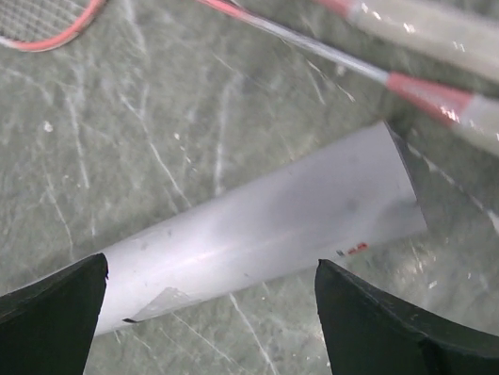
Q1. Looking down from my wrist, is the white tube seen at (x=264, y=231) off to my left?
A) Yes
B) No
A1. B

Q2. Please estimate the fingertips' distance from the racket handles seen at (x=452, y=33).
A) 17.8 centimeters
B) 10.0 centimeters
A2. A

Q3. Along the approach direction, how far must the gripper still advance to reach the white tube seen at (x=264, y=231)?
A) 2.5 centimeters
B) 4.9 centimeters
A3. B

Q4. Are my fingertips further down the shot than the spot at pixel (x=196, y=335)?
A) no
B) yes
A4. A

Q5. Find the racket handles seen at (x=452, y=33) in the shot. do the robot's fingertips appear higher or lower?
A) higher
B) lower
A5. B

